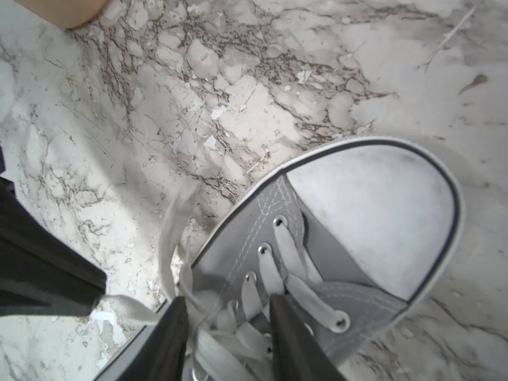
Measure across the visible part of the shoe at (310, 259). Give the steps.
Actual span ≈ 13.4 cm
Edges: (165, 292), (462, 225)
Apparent span = √((462 − 165)² + (292 − 225)²) = 304 px
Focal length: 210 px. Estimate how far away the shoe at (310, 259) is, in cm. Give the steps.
Depth = focal length × actual span ÷ apparent span = 210 × 13.4 ÷ 304 = 9.3 cm
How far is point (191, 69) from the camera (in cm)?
18.3
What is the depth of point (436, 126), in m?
0.125
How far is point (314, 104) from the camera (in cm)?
14.8
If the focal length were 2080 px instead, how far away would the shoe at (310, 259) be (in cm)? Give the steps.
Depth = focal length × actual span ÷ apparent span = 2080 × 13.4 ÷ 304 = 91.7 cm
